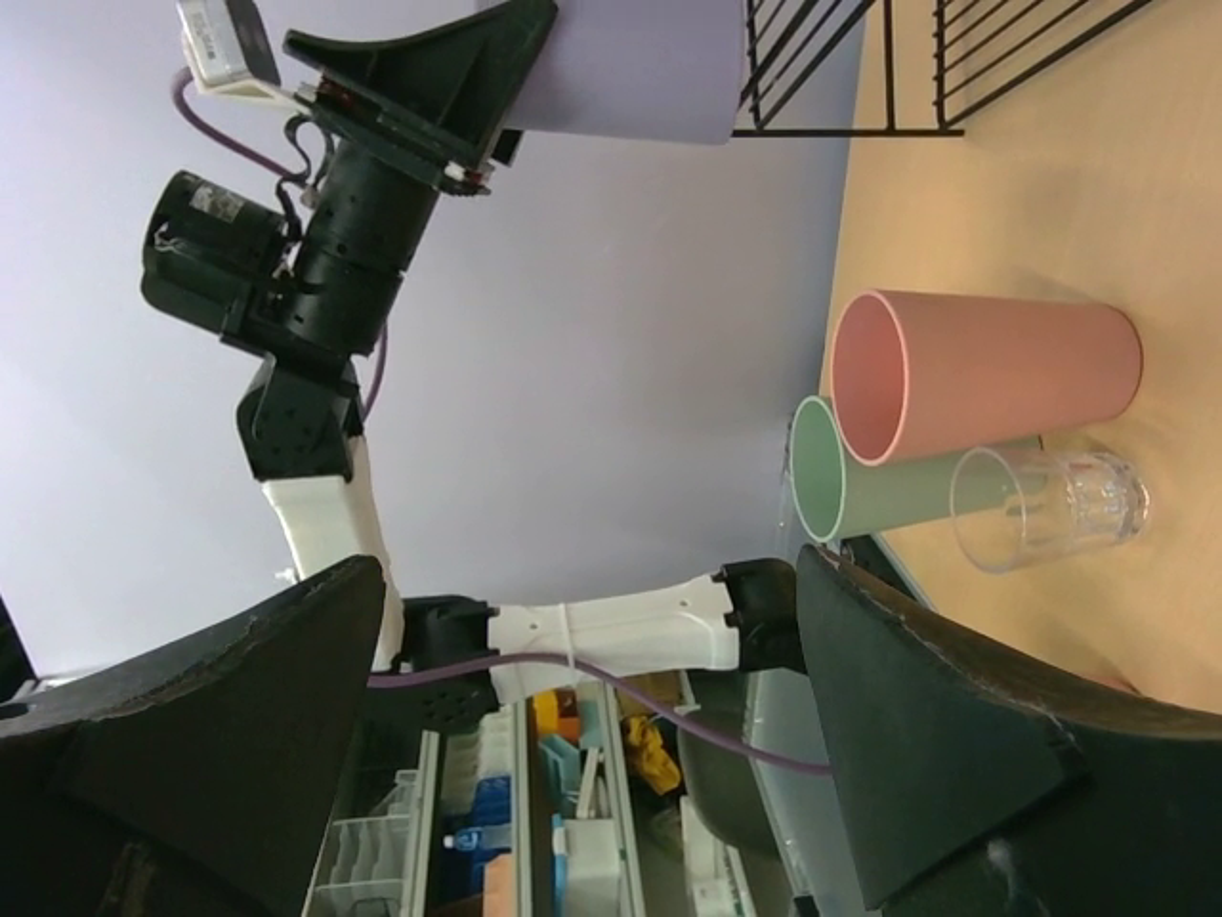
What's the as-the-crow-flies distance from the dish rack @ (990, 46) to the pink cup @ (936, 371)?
About 255mm.
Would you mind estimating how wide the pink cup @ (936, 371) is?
About 68mm.
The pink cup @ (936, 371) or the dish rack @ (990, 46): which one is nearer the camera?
The pink cup.
